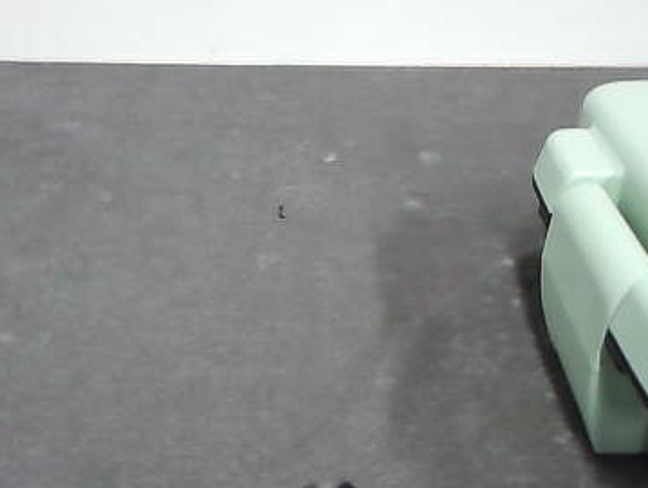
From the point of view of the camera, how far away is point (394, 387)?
1.057 feet

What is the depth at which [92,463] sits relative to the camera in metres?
0.28

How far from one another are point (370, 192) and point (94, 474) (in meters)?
0.26

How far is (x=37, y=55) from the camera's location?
2.299 ft

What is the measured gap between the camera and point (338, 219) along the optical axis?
0.45 m

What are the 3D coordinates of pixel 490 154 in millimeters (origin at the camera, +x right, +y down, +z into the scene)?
(107, -57, 534)

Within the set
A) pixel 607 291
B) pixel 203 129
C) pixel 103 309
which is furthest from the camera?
pixel 203 129

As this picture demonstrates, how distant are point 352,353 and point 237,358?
0.05 m

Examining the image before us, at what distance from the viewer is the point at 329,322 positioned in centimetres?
36.3

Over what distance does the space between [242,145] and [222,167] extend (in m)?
0.04

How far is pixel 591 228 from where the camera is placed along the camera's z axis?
29.2 centimetres

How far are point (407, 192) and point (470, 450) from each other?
0.22m

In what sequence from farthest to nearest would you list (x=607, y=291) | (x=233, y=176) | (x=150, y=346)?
(x=233, y=176), (x=150, y=346), (x=607, y=291)

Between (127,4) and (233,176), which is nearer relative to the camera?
(233,176)

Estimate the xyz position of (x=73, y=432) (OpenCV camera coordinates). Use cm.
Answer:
(-9.2, 7.0, 29.8)

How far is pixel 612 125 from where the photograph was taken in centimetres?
34.8

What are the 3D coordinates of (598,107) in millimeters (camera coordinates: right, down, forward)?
(120, -59, 365)

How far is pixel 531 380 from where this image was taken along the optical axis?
32.7 cm

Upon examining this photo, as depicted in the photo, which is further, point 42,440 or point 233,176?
point 233,176

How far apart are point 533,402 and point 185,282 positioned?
17.3cm

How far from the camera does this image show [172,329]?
14.08 inches

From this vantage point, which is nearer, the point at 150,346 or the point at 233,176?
the point at 150,346

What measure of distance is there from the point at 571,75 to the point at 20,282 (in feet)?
1.56
